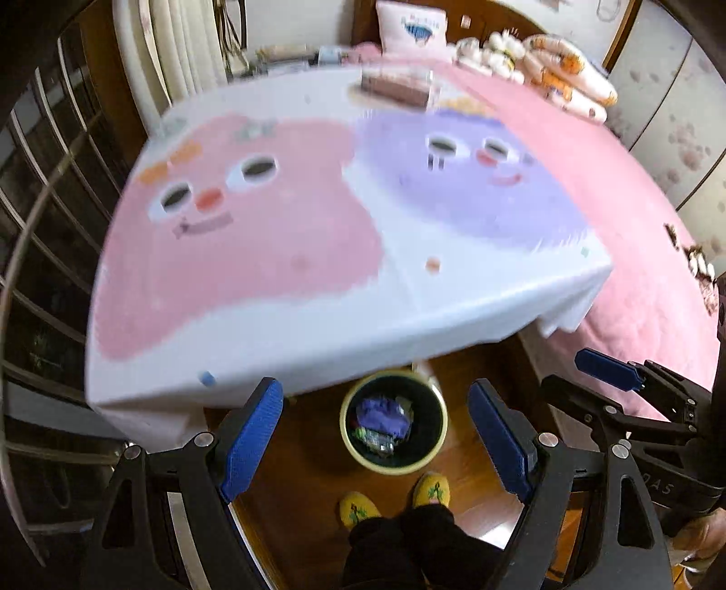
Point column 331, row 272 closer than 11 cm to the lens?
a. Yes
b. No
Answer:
b. No
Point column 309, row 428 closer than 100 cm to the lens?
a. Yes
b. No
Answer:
a. Yes
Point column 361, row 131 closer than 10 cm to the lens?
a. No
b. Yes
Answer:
a. No
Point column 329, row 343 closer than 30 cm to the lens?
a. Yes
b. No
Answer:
a. Yes
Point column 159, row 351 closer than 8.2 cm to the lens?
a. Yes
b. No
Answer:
b. No
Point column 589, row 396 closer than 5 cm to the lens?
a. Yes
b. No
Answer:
b. No
